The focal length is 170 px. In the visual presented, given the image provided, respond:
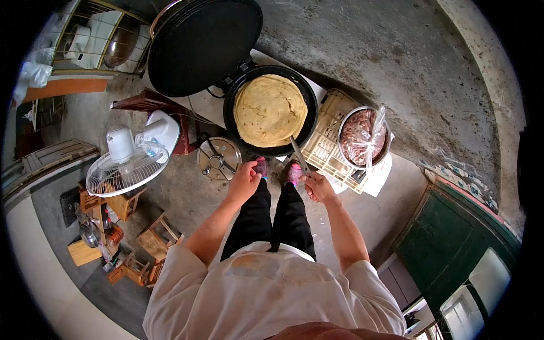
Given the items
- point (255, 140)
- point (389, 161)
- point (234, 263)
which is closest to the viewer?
point (234, 263)

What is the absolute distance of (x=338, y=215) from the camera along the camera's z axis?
1.464 ft

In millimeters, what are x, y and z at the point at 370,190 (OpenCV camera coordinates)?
(592, 115, 857)

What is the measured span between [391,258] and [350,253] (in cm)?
164.9

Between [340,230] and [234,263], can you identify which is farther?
[340,230]

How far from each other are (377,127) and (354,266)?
445mm

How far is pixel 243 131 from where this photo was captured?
58.4cm

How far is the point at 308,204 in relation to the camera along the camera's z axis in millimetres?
1332

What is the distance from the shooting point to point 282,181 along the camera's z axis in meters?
1.203

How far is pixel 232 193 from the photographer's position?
435 mm

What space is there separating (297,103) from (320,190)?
0.287 m

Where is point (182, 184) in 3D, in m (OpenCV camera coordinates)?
(-0.658, 0.112, 1.253)

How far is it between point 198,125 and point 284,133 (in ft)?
2.322

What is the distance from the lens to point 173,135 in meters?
0.810

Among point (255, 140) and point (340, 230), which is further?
point (255, 140)

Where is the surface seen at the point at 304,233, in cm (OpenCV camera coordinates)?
(16.8, 27.5, 70.8)

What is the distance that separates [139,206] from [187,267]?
1471 millimetres

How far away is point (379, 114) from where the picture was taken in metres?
0.468

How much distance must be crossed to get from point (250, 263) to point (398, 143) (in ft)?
2.954

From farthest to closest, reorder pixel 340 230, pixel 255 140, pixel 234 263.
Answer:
pixel 255 140
pixel 340 230
pixel 234 263

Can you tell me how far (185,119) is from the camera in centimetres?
83.2

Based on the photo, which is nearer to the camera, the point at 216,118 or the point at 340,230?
the point at 340,230

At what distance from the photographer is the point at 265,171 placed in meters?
1.146
